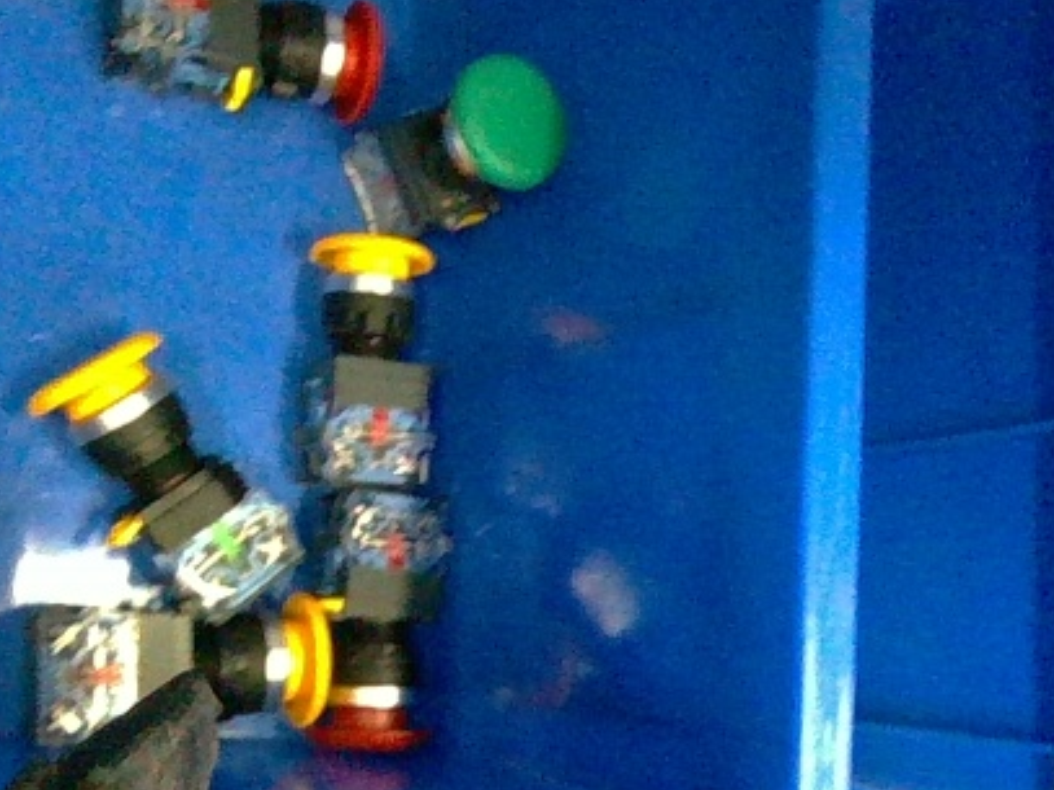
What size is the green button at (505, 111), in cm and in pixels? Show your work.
True size ≈ 3.9 cm
Endpoints: (478, 60), (542, 181)
Size in pixels = sqrt((542 - 478)^2 + (181 - 60)^2) = 137 px
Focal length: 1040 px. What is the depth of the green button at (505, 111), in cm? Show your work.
Distance from the camera = focal length * true size / size in pixels = 1040 * 3.9 / 137 = 29.6 cm
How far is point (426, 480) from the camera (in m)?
0.333
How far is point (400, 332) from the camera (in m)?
0.330
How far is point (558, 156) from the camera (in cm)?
31.2
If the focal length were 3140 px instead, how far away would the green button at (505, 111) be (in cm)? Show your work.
Distance from the camera = focal length * true size / size in pixels = 3140 * 3.9 / 137 = 89.4 cm
